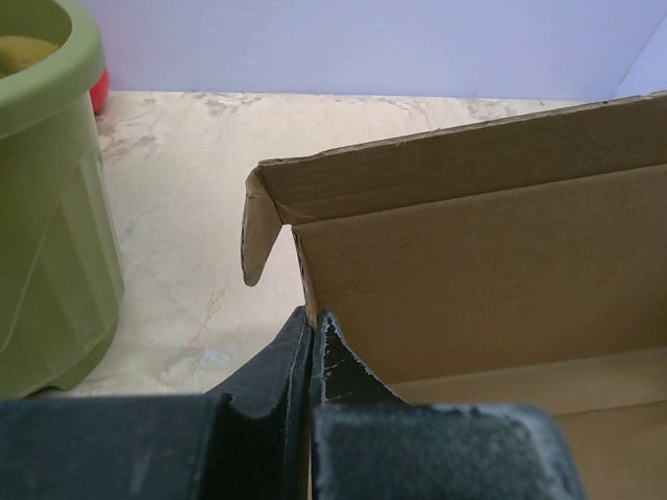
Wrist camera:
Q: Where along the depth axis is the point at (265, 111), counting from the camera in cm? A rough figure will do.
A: ~47 cm.
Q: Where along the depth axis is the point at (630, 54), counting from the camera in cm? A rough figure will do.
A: ~63 cm.
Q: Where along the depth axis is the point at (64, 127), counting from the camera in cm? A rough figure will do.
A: ~14 cm.
